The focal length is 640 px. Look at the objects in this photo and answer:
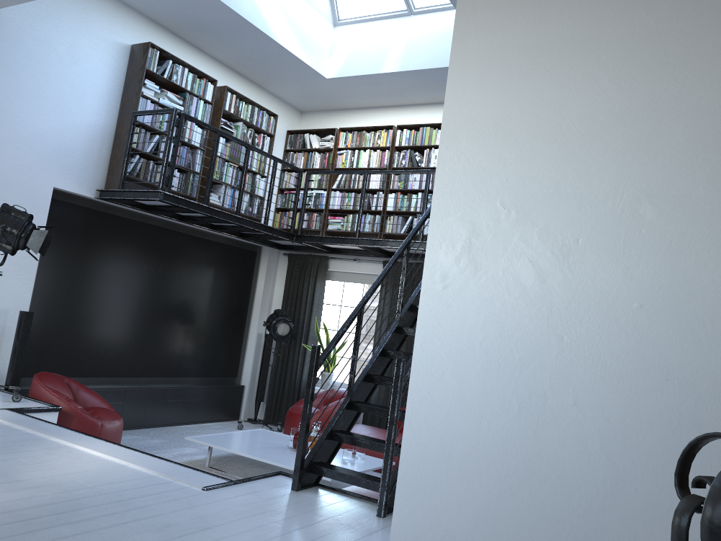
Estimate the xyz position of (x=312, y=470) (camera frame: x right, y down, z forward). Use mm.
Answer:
(-284, 1179, 3816)

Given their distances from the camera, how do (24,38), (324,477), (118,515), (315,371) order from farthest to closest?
1. (24,38)
2. (324,477)
3. (315,371)
4. (118,515)

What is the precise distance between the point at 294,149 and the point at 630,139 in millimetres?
6873

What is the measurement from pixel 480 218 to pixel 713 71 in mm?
1092

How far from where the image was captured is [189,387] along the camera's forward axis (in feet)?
26.3

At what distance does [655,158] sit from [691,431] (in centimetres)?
106

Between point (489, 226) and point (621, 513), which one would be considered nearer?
point (621, 513)

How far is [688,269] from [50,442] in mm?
3727

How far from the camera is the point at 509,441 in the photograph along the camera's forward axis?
269 cm

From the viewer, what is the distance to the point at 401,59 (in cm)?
748

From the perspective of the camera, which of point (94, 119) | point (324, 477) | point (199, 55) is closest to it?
point (324, 477)

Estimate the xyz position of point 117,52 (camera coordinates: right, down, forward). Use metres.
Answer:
(-2.56, -2.30, 6.66)

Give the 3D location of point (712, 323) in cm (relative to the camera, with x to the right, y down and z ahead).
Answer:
(131, 20, 238)

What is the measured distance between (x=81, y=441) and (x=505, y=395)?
2.83 metres

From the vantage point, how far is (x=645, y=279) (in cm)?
251

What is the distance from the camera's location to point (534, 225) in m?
2.77

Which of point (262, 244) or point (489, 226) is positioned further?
point (262, 244)

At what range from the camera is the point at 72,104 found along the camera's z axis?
20.6 feet

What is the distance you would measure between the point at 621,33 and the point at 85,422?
16.3 ft

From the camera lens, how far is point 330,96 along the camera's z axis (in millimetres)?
8648

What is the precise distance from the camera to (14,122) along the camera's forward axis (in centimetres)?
580

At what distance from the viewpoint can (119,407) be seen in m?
7.13
